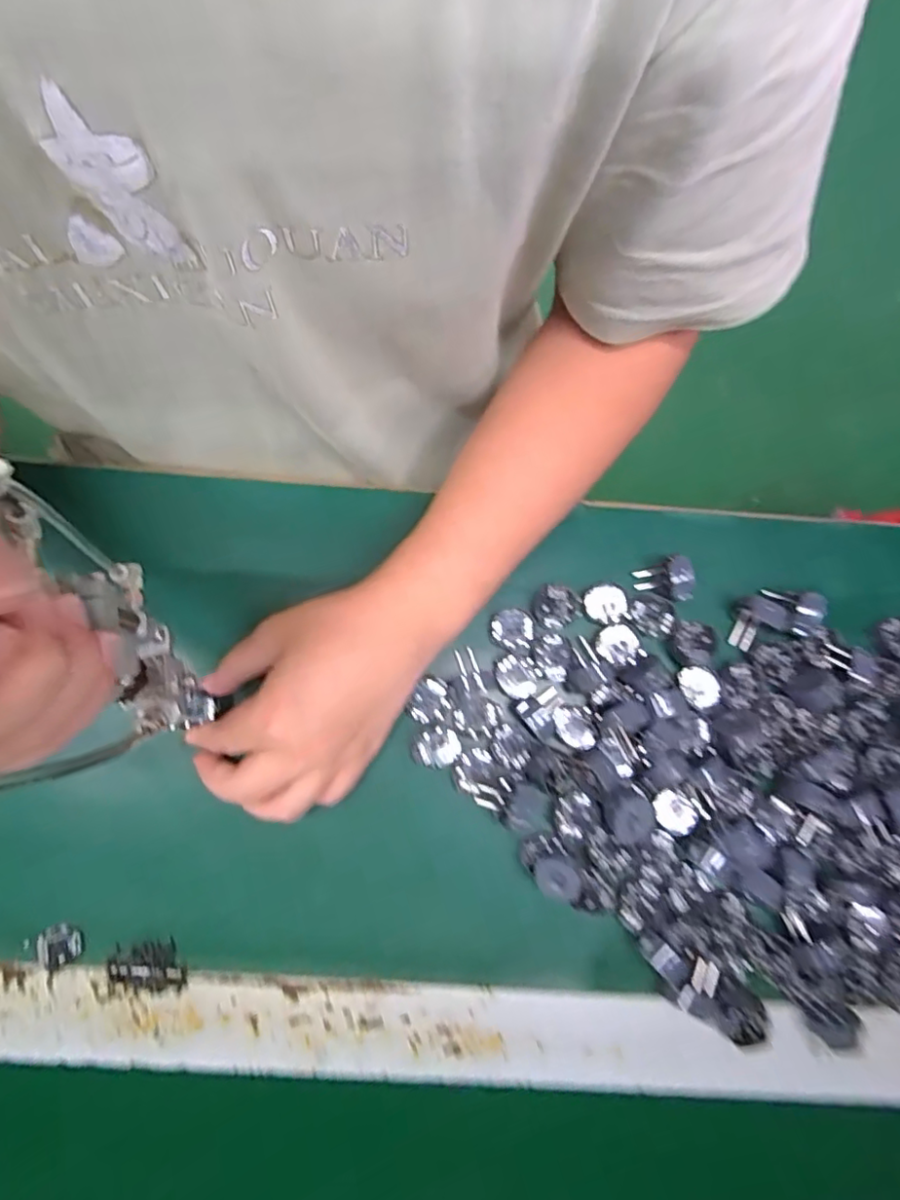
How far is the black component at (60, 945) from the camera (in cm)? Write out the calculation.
Endpoints: (60, 923), (60, 970)
Physical span ≈ 2.7 cm
Span in the image = 970 - 923 = 47 px
Focal length ≈ 600 px
Depth = focal length · physical span / span in the image = 600 · 2.7 / 47 = 34.5 cm
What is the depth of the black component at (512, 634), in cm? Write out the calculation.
Endpoints: (514, 608), (514, 653)
Physical span ≈ 2.8 cm
Span in the image = 653 - 608 = 45 px
Depth = focal length · physical span / span in the image = 600 · 2.8 / 45 = 37.3 cm
